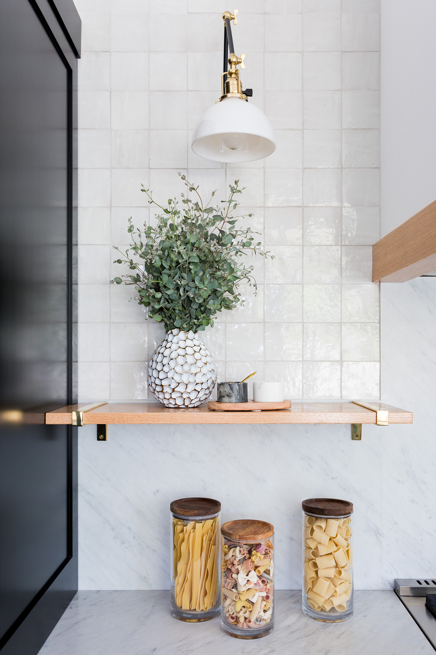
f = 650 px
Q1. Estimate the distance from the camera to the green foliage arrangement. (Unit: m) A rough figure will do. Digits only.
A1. 1.6

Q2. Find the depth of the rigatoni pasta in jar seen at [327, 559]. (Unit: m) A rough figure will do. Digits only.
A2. 1.5

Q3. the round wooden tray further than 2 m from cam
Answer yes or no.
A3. No.

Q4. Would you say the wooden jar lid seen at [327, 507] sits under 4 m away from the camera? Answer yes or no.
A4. Yes.

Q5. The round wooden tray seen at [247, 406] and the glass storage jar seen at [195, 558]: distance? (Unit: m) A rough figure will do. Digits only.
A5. 0.4

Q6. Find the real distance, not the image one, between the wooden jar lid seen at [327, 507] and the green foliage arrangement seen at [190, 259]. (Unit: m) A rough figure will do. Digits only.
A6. 0.7

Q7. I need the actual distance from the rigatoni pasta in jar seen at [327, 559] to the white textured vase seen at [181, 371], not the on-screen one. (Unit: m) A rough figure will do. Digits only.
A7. 0.6

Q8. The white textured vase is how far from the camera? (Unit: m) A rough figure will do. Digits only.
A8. 1.5

